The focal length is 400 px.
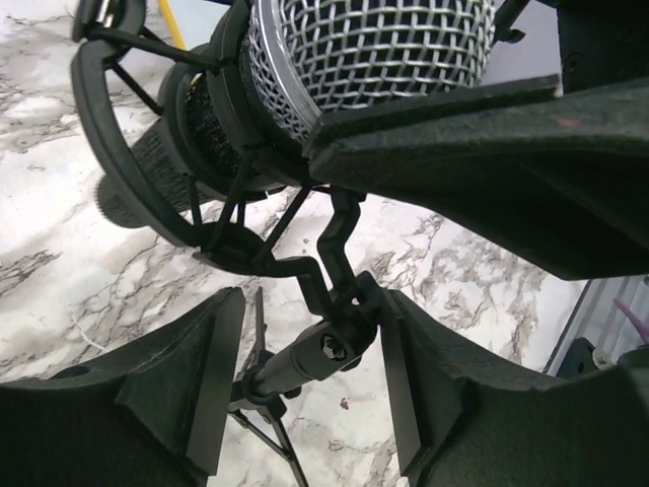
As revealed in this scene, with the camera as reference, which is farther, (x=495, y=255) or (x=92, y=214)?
(x=495, y=255)

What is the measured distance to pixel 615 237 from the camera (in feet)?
0.283

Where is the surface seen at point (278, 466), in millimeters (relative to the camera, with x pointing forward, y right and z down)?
(293, -37, 161)

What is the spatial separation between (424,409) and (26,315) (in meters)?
0.301

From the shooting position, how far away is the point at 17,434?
47mm

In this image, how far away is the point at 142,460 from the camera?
0.070m

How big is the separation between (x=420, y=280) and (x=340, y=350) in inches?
11.36

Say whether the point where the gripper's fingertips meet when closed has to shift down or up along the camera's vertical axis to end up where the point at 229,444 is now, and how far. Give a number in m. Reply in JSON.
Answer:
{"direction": "down", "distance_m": 0.124}

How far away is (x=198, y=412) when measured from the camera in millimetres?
98

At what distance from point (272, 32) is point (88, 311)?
0.937ft

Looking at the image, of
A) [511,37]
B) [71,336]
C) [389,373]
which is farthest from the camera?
[511,37]

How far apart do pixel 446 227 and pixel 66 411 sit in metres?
0.470

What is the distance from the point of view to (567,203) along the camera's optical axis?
0.273 ft

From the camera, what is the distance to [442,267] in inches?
17.71

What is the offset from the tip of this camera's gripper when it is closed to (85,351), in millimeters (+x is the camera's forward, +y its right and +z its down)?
(130, -165, 54)

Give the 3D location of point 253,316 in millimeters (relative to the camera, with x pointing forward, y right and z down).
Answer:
(338, -64, 57)

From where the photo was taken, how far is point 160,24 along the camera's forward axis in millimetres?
453

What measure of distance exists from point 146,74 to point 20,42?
109mm

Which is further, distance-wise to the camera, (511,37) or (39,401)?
(511,37)

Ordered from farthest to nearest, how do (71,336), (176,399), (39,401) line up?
(71,336) → (176,399) → (39,401)

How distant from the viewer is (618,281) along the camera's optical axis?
565mm

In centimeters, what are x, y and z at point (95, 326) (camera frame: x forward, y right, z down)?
(28.9, -17.0, 5.7)

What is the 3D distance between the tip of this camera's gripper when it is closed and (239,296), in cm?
2.6

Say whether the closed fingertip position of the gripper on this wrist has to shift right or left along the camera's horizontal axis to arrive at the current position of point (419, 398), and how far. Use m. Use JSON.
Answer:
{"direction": "right", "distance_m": 0.027}

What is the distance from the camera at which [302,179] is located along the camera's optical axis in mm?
118

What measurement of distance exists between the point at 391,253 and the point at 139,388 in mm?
377

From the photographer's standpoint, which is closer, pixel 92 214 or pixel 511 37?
pixel 92 214
